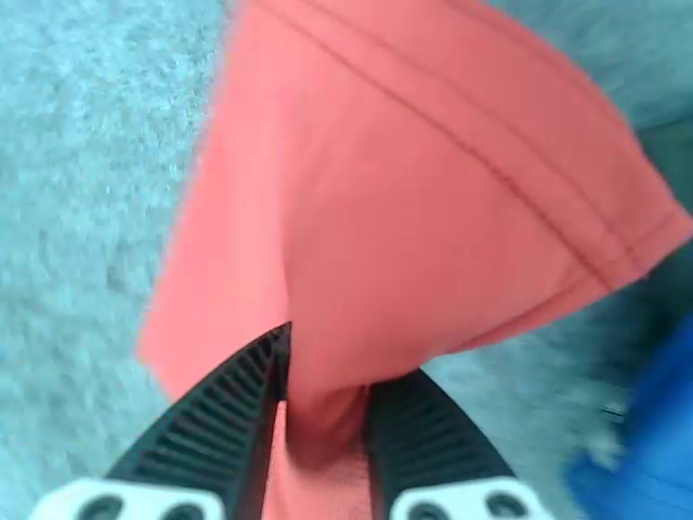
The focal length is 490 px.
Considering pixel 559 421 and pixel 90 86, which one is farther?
pixel 559 421

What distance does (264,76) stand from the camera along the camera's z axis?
0.584ft

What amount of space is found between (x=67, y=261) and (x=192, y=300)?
61 mm

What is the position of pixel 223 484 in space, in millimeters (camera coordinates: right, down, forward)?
(-22, 37, 80)

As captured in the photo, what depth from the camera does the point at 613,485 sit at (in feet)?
0.508

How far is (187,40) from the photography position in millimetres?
185

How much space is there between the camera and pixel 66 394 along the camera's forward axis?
23.7 cm

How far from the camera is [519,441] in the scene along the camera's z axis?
0.232 m

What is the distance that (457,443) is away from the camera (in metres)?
0.090

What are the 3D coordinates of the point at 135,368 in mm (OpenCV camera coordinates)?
(-104, 51, 231)

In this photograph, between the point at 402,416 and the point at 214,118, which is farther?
the point at 214,118

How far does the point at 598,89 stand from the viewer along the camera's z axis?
18.2 centimetres

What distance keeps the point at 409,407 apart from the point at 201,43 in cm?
15.7

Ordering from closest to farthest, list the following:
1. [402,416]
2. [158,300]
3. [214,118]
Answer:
[402,416], [214,118], [158,300]

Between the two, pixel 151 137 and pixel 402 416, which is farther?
pixel 151 137

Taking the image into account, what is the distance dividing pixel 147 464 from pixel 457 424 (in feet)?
0.183

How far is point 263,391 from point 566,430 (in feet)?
0.589

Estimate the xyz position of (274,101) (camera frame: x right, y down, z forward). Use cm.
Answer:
(-3.0, -5.8, 17.9)

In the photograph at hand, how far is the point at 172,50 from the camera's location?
187 millimetres

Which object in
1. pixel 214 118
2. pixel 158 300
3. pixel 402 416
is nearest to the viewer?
pixel 402 416

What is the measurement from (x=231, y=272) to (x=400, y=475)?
13.2 centimetres

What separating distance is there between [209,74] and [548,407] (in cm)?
20.5

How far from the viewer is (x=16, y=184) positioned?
0.207m
